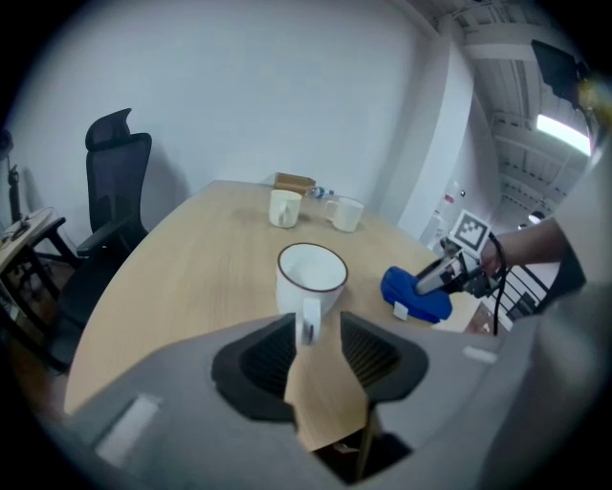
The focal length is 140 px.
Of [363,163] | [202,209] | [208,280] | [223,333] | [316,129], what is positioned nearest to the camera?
[223,333]

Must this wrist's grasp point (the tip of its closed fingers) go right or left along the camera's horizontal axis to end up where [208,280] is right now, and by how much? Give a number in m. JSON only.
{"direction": "left", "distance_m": 0.173}

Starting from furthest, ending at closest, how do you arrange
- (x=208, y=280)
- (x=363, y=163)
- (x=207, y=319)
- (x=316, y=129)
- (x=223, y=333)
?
(x=363, y=163) > (x=316, y=129) > (x=208, y=280) > (x=207, y=319) > (x=223, y=333)

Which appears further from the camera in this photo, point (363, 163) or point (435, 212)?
point (435, 212)

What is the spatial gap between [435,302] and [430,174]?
1.15 meters

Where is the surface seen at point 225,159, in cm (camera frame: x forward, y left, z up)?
(68.2, 48.9, 48.4)

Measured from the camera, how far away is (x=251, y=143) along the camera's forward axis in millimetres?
681

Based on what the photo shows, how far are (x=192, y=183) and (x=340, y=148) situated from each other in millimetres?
953

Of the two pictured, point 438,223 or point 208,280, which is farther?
point 438,223

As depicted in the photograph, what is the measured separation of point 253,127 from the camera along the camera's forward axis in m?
0.64

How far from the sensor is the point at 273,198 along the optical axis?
375 mm

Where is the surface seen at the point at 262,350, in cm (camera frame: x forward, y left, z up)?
(6.7, 2.7, -6.0)

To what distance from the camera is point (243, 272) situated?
237 mm

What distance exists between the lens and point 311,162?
2.755ft

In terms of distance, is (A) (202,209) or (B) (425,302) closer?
(B) (425,302)

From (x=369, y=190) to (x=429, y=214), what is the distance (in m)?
0.66

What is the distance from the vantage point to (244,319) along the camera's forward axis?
0.557ft

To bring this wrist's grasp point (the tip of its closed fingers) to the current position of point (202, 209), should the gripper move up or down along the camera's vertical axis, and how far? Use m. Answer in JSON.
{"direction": "up", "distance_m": 0.165}

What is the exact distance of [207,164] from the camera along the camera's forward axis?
659 mm

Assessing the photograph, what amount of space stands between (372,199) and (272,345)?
126.4 centimetres

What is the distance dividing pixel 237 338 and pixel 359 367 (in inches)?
3.34

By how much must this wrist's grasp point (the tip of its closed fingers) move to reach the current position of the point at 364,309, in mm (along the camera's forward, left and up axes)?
(120, -86, -61)

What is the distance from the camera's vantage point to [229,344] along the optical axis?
61 millimetres

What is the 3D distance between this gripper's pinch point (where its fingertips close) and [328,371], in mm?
103

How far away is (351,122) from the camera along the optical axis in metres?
0.75

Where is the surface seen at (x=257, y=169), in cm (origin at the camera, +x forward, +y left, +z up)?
(77.4, 31.7, 44.3)

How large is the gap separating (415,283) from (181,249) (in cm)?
47.4
